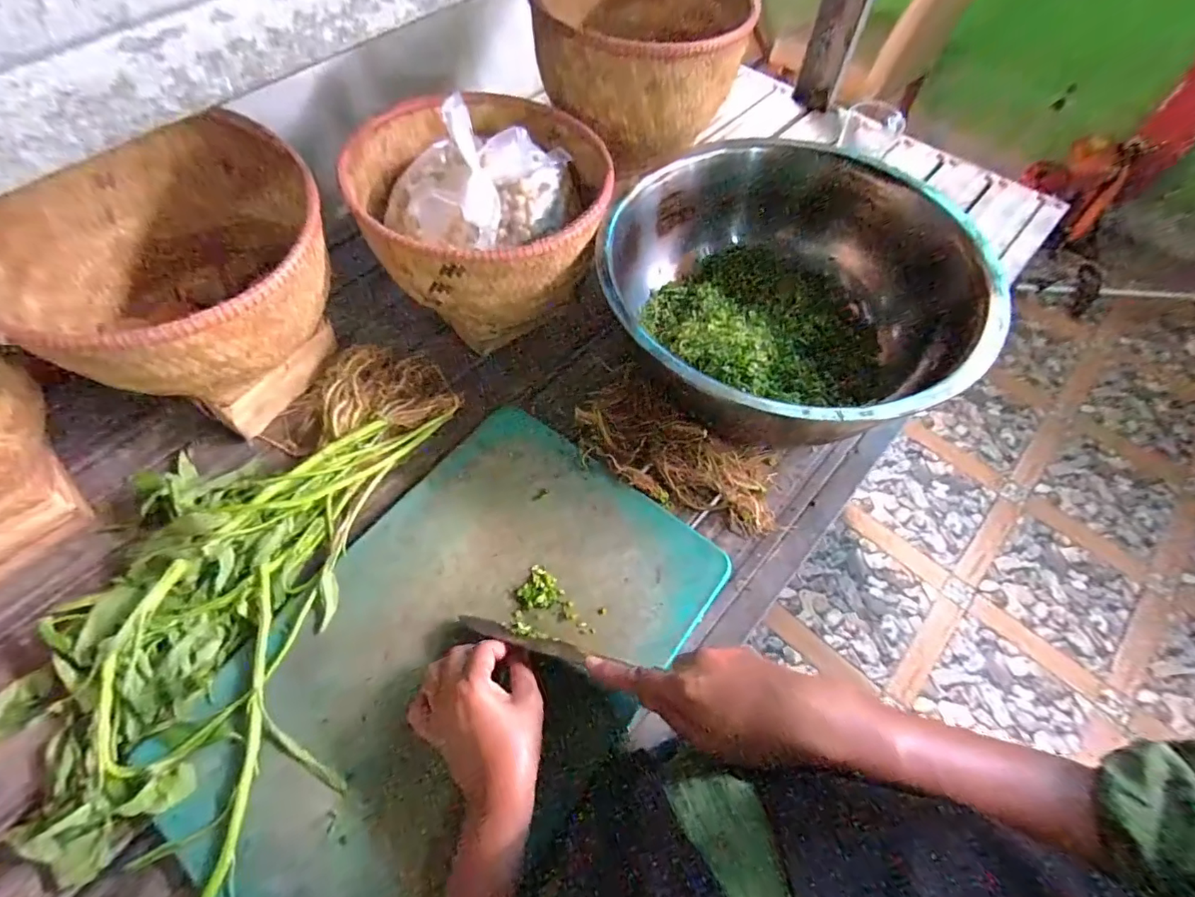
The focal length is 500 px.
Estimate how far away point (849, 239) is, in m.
0.468
